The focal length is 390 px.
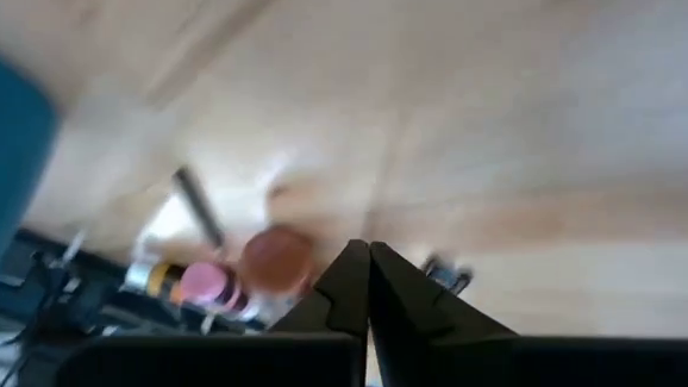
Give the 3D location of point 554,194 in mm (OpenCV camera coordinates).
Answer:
(55, 0, 103)

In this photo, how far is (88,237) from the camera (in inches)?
16.47

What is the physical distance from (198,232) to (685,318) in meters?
0.25

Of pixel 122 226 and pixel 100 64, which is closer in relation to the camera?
pixel 100 64

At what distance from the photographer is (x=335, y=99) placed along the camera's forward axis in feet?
0.30

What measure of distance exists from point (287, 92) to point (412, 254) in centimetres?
10.4

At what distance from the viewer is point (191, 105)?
0.11 metres

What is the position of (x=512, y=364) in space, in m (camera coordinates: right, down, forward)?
(0.016, 0.016, 0.037)

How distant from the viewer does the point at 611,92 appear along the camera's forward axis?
70 mm

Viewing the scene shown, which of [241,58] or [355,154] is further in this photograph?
[355,154]

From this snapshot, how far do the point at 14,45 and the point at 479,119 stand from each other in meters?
0.13

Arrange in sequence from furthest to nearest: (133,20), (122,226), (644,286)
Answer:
(122,226) > (644,286) > (133,20)

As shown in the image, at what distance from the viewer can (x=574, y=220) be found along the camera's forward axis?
0.367 ft

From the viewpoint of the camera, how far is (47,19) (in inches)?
3.71

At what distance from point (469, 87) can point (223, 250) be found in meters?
0.24

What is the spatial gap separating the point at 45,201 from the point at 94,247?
19.5 centimetres

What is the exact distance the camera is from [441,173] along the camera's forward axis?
108 mm

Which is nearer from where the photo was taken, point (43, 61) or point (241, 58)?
point (241, 58)

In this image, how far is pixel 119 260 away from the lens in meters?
0.53

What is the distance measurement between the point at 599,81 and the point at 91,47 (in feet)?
0.39

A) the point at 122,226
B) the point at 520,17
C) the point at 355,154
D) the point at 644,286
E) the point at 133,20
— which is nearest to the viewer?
the point at 520,17

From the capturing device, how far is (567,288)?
160 millimetres

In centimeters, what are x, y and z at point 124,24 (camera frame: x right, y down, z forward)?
(-5.1, -4.0, 8.8)
